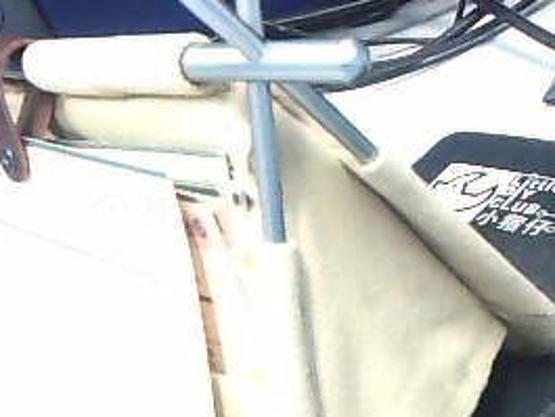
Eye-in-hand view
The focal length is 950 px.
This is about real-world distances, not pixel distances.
### distance the spot at (445, 110) and the spot at (112, 114)
Reply in plain English.
Around 25.4cm, point to point.

### distance the spot at (267, 103) and the spot at (26, 346)
Reply in plain English.
Around 14.9cm, point to point.

### distance the spot at (522, 114) and the spot at (183, 206)
Reply in plain English.
Around 25.2cm, point to point.

### Looking at this photo, what's the depth of the spot at (112, 114)? Reply in plain English.
Approximately 23.7cm.

### camera to the spot at (522, 114) distance pls
Reply in plain English.
That's 42.7cm.

### I need to know which is nearer the camera, the spot at (26, 346) or the spot at (267, 103). Reply in plain English.
That would be the spot at (267, 103).

### What's the depth of the spot at (183, 206) in this frame? Reply in plain English.
It's about 21.5cm away.

